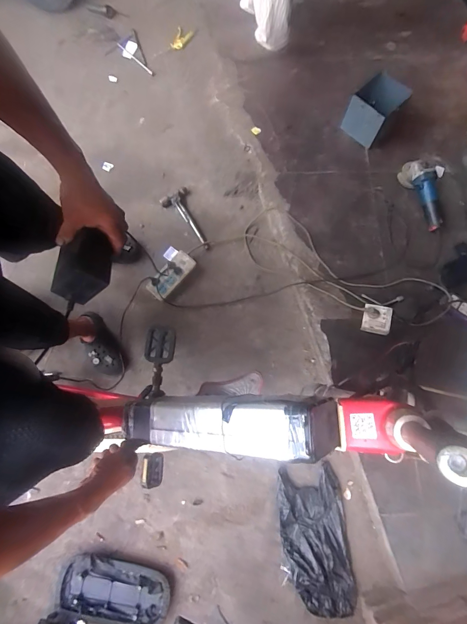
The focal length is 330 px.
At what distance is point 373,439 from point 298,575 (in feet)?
2.586

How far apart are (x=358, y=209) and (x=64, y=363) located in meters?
1.223

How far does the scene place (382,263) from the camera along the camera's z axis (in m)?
1.184

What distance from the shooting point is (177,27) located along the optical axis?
146.1 centimetres

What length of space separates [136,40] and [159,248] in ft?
3.476

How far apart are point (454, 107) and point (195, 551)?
76.60 inches

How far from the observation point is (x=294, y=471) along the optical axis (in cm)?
102.5

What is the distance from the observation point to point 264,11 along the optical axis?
1220mm

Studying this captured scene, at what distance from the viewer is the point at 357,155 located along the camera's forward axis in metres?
1.403

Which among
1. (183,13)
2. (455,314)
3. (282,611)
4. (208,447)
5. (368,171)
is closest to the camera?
(208,447)

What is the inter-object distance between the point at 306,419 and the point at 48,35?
1.978 meters

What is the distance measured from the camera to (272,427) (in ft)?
1.492

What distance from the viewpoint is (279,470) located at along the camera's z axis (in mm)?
1026

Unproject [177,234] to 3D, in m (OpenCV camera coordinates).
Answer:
(-0.216, -0.299, 1.260)

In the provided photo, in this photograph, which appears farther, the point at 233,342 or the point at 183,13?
the point at 183,13

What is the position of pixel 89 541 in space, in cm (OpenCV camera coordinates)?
(-44.3, 70.5, 101.0)

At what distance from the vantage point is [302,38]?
1552 mm

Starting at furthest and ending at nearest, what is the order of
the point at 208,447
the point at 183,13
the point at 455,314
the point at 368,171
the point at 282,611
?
the point at 183,13
the point at 368,171
the point at 455,314
the point at 282,611
the point at 208,447

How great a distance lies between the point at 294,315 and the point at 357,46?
1.356m

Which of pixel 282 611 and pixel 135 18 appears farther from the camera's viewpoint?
pixel 135 18

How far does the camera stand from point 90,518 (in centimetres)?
103.2

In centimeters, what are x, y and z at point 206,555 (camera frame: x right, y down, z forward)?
(-8.2, 74.5, 100.5)
